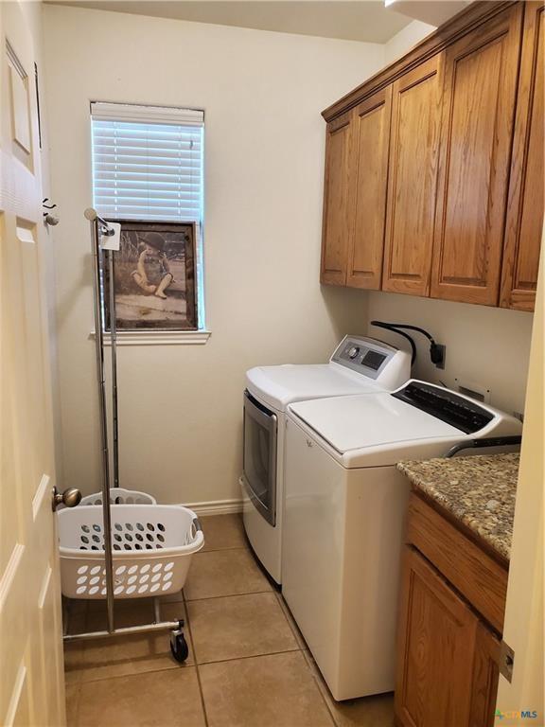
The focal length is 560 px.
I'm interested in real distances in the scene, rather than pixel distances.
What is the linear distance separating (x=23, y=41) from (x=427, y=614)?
64.8 inches

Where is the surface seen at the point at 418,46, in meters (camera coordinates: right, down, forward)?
(0.53, -1.15, 2.01)

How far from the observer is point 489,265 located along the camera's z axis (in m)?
1.71

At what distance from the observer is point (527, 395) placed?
74 cm

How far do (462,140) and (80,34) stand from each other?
1.89 m

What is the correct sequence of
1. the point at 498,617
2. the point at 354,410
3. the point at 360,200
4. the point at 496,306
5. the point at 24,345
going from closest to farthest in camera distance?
the point at 24,345 < the point at 498,617 < the point at 496,306 < the point at 354,410 < the point at 360,200

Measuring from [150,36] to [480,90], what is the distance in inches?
67.8

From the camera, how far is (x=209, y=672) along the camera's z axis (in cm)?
202

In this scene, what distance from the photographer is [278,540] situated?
2402mm

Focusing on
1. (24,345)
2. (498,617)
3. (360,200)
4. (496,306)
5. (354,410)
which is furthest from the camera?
(360,200)

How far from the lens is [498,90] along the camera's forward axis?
1.64 metres

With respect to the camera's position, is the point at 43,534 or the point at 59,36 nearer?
the point at 43,534

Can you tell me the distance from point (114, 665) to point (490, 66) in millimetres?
2388

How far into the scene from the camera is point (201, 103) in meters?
2.80

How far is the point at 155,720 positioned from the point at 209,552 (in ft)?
3.38

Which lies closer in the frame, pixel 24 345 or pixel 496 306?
pixel 24 345

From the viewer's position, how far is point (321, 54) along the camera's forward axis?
2887mm

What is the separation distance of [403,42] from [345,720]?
295 cm

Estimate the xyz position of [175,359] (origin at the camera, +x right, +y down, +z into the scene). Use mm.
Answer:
(-523, -23, 2996)

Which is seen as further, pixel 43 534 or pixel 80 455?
pixel 80 455

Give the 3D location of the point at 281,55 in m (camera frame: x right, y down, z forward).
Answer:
(0.05, -1.58, 2.84)

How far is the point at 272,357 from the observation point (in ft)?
10.3

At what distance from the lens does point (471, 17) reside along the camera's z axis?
1707mm
